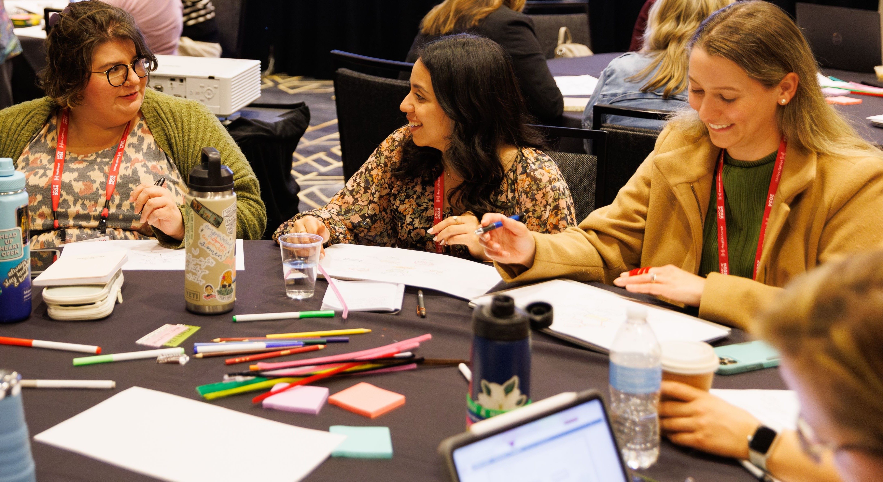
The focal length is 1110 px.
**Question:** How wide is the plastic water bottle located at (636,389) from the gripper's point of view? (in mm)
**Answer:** 60 mm

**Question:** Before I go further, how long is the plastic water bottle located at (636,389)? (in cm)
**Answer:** 20.4 cm

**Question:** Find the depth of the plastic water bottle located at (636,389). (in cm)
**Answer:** 139.2 cm

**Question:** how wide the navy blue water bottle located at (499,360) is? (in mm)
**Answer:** 71 mm

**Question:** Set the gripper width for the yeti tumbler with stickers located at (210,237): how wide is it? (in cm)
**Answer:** 7.9 cm

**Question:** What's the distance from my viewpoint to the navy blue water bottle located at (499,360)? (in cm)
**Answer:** 130.6 cm

